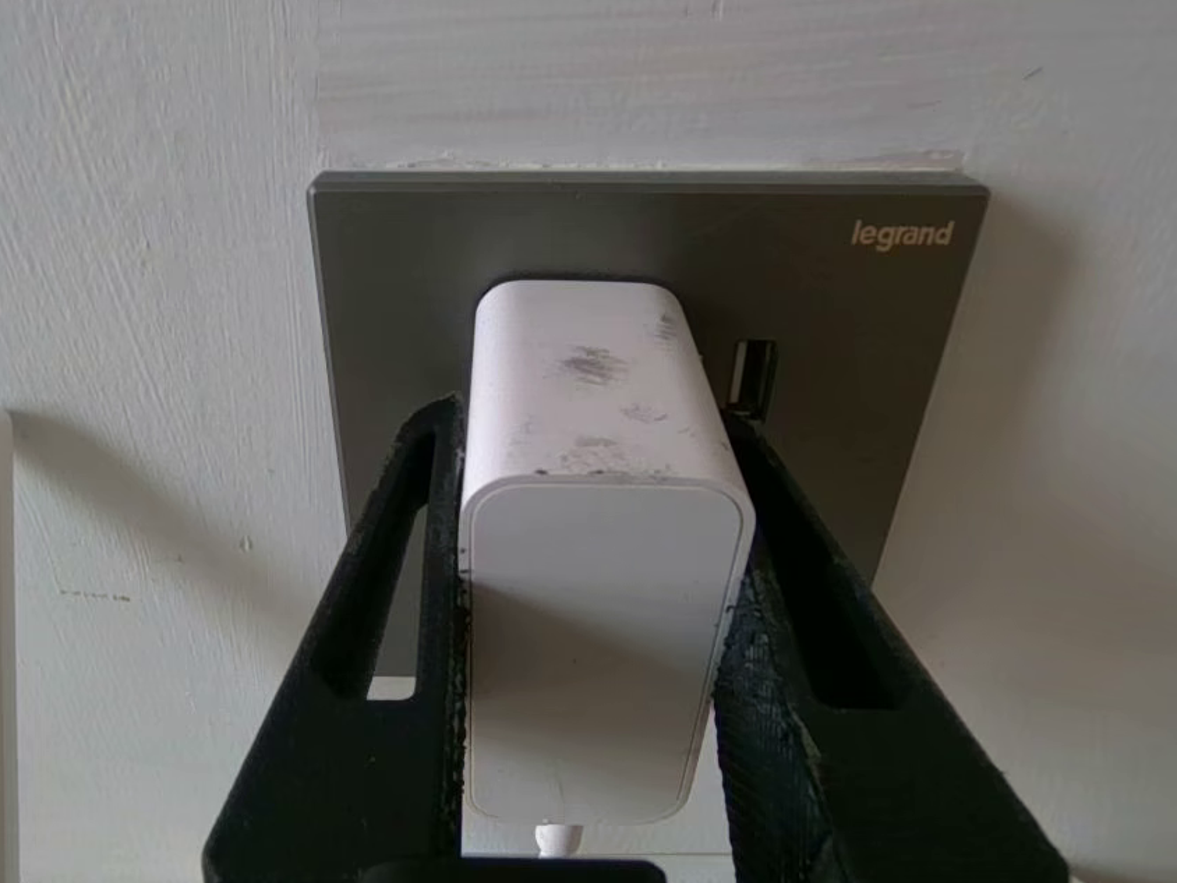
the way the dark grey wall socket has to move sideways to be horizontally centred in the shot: left.
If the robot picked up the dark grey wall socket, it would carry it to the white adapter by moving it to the left in the frame.
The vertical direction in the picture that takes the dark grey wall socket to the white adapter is down.
